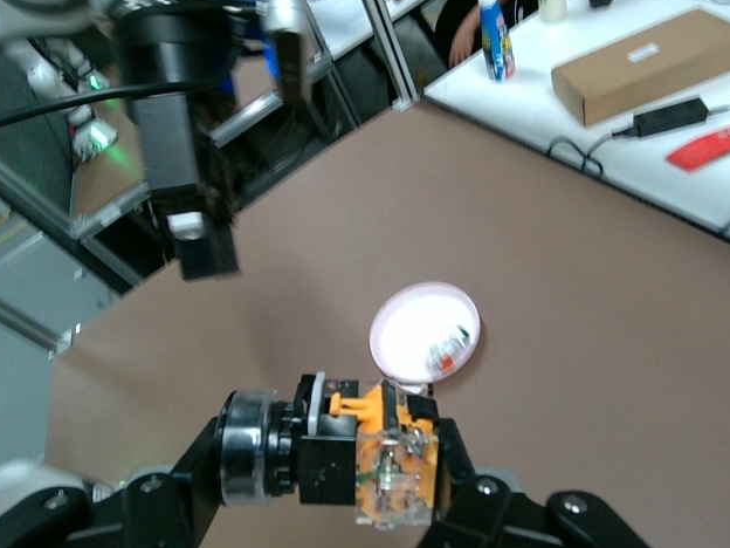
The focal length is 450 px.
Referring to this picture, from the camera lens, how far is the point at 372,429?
13.4cm

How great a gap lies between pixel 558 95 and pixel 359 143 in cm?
50.1

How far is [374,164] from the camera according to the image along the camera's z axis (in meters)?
1.13

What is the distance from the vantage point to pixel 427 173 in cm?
102.5

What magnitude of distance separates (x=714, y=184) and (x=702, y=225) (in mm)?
82

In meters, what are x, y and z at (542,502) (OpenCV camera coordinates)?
(0.210, 0.271, 0.530)

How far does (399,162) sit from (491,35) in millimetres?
373

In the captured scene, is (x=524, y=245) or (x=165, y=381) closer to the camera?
(x=524, y=245)

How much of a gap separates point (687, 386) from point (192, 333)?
2.957ft

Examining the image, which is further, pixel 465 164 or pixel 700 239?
pixel 465 164

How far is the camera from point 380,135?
1.21 meters

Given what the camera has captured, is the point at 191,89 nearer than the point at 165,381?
Yes

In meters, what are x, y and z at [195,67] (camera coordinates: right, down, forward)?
(-0.126, -0.153, 0.334)

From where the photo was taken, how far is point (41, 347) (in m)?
1.17

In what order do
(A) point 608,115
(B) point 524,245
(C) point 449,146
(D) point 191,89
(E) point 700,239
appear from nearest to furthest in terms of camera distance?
1. (D) point 191,89
2. (E) point 700,239
3. (B) point 524,245
4. (A) point 608,115
5. (C) point 449,146

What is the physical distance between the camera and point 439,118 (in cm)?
114.6

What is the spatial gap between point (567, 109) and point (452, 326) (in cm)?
58.4

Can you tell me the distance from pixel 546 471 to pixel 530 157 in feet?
2.03

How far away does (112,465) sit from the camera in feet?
2.79

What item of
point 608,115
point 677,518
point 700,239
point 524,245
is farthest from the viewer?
point 608,115

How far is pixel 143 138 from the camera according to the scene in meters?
0.33

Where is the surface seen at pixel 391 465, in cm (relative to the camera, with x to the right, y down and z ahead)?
(0.8, 5.6, 13.2)

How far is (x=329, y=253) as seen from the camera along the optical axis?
0.98m
